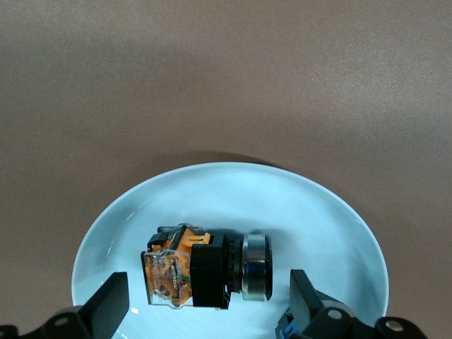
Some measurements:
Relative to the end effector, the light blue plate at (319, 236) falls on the right.
